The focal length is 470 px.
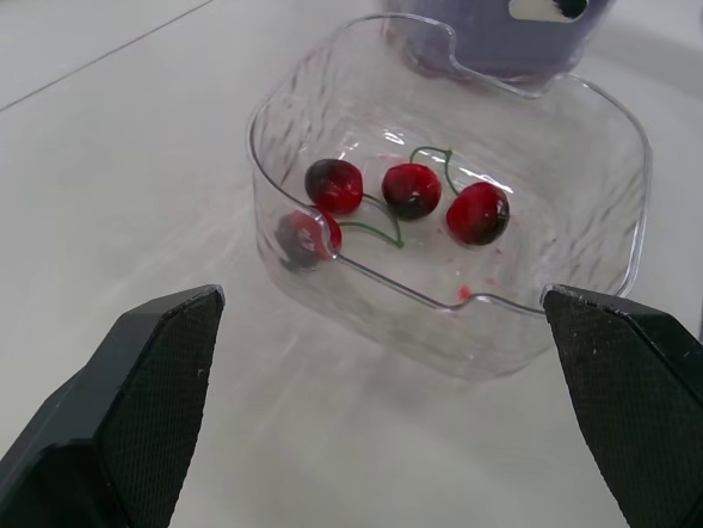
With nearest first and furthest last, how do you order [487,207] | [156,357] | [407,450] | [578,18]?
[156,357] → [407,450] → [487,207] → [578,18]

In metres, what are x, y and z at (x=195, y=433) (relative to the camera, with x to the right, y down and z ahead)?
(-0.027, 0.030, 0.082)

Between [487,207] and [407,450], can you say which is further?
[487,207]

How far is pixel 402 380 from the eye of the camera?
8.10 inches

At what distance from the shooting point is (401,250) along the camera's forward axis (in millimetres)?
246

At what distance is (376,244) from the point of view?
245mm

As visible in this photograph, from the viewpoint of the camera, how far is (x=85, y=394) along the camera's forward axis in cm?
6.0

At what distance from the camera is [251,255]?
230 millimetres

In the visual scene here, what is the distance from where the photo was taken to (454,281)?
0.790 ft

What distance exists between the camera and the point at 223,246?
231 millimetres

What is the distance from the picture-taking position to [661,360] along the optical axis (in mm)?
67

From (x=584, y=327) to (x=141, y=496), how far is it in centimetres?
7.9

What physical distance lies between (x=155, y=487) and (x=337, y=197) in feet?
0.616

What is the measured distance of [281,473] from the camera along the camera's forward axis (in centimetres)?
17.5

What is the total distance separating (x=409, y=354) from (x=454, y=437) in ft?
0.130

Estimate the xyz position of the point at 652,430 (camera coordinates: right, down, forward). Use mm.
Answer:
(44, 24, 69)

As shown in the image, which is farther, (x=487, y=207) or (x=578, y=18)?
(x=578, y=18)

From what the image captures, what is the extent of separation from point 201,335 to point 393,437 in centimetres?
12.7

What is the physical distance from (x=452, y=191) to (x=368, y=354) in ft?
0.392

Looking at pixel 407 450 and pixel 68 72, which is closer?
pixel 407 450

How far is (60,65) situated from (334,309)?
9.42 inches

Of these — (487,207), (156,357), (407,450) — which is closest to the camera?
(156,357)

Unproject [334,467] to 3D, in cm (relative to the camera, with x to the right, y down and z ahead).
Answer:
(-0.6, 7.8, 18.0)
